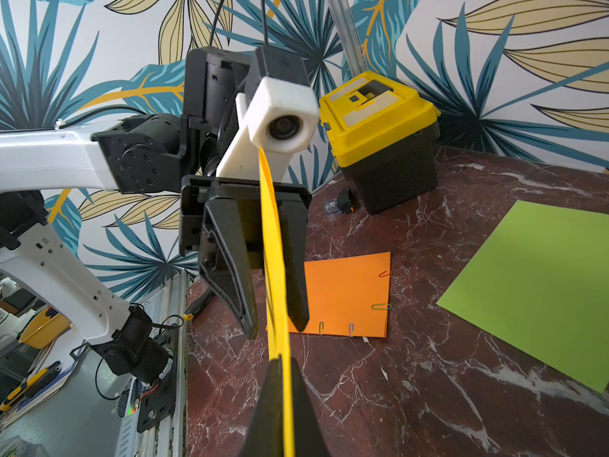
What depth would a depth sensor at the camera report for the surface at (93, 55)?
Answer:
50.4 centimetres
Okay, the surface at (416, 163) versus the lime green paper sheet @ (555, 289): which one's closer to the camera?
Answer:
the lime green paper sheet @ (555, 289)
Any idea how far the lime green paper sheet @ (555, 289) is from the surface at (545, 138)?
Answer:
26.8 centimetres
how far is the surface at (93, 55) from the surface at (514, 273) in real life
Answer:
83.5 centimetres
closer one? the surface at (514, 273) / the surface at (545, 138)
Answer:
the surface at (514, 273)
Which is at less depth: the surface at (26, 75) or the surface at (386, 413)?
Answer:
the surface at (386, 413)
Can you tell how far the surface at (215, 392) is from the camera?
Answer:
42.0 centimetres
